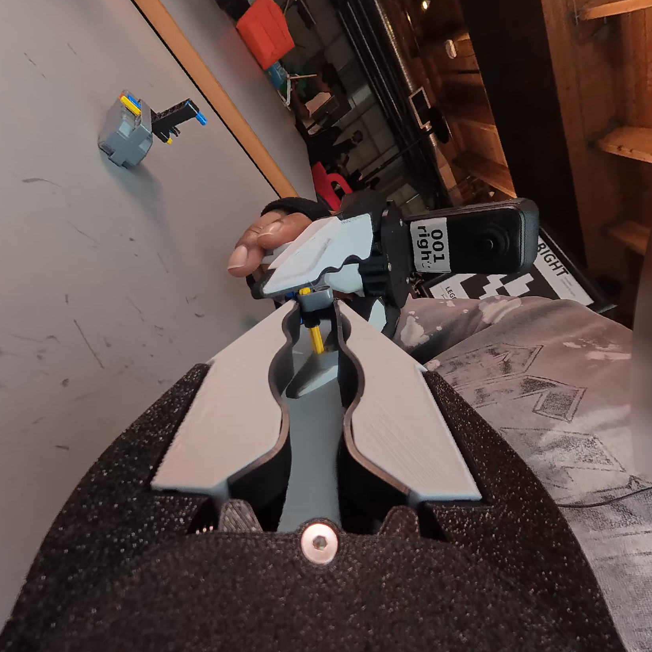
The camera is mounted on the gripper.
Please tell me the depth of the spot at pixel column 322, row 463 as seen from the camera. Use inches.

10.8 in

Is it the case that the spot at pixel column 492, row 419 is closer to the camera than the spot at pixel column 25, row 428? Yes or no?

No

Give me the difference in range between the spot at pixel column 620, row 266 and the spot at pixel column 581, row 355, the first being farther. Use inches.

161.3 in

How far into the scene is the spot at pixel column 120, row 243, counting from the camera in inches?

8.0 in

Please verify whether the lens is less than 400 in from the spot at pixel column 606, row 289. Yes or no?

Yes

